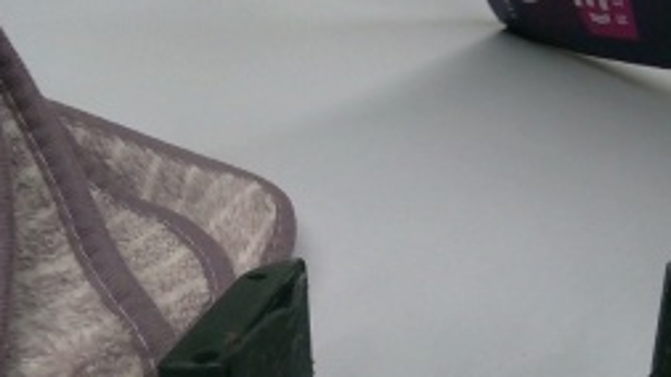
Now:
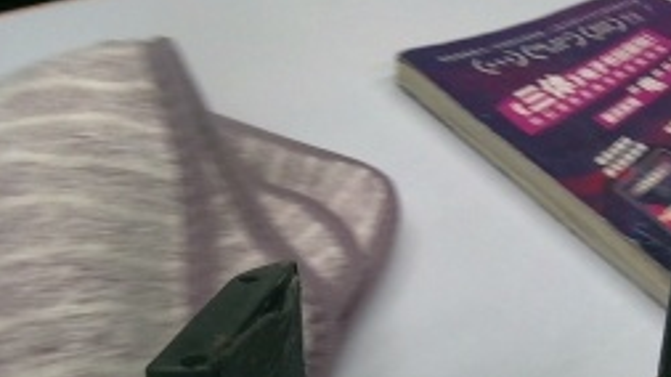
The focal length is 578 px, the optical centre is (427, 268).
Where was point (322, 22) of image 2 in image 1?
[239, 20]
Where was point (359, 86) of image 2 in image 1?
[272, 90]
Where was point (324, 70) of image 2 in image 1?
[234, 71]
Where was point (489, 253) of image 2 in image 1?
[404, 289]
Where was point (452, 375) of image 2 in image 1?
out of view
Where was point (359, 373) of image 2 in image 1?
out of view
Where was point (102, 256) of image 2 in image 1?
out of view
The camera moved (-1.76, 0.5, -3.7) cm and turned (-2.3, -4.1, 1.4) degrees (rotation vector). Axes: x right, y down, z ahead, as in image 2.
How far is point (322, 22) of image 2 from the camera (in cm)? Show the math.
In image 1: (239, 20)
Lens distortion: small
Without the rotation = (239, 20) rotated by (2.3, 4.1, -1.4) degrees = (275, 2)
Shift in x = 275 − 322 = -47 px
Pixels from centre = 275 − 427 = -152 px
Depth = (focal length × move right − pixels from centre × move ahead) / shift = (578 × (-1.76) − (-152) × (-3.7)) / (-47) = (-1017.28 − 562.4) / (-47) = -1579.68 / (-47) = 33.6 cm
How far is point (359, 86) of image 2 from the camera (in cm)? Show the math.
In image 1: (272, 90)
Lens distortion: small
Without the rotation = (272, 90) rotated by (2.3, 4.1, -1.4) degrees = (309, 71)
Shift in x = 309 − 359 = -50 px
Pixels from centre = 309 − 427 = -118 px
Depth = (focal length × move right − pixels from centre × move ahead) / shift = (578 × (-1.76) − (-118) × (-3.7)) / (-50) = (-1017.28 − 436.6) / (-50) = -1453.88 / (-50) = 29.1 cm
